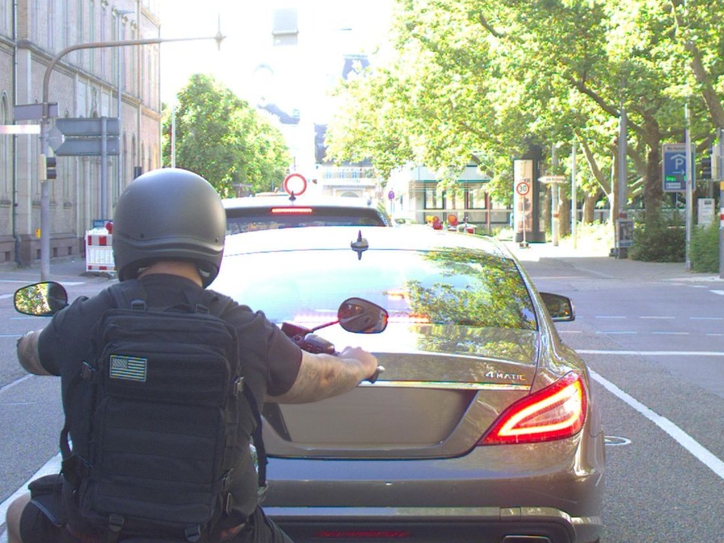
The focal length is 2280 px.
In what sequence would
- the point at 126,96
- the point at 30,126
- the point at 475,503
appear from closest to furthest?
the point at 475,503, the point at 30,126, the point at 126,96

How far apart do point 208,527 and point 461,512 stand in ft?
10.1

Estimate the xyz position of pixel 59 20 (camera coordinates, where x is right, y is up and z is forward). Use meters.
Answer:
(-8.40, 6.93, 63.40)

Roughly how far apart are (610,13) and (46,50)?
1936 cm

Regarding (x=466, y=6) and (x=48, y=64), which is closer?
(x=48, y=64)

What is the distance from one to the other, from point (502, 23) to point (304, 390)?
72.4m

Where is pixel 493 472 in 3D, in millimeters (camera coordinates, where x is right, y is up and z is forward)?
(456, -691, 7924)

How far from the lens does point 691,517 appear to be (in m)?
11.4

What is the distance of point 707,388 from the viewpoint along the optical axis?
19953mm

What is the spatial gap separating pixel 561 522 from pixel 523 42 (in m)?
65.0

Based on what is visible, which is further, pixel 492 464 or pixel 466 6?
pixel 466 6

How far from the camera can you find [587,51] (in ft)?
255

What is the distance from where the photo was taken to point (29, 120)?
59986 millimetres

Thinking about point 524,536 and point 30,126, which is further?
point 30,126

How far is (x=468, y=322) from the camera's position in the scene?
8255mm

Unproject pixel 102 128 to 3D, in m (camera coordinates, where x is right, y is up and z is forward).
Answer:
(-7.35, 4.03, 64.70)

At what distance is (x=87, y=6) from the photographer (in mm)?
69765

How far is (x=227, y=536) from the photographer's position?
16.0 feet

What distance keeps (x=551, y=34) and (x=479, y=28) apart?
7.41 metres

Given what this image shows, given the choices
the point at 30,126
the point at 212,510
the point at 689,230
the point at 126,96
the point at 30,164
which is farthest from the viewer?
the point at 126,96

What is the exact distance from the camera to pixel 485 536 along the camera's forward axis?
7871 millimetres

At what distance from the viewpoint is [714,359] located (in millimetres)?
23749

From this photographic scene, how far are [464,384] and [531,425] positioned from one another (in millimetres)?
276
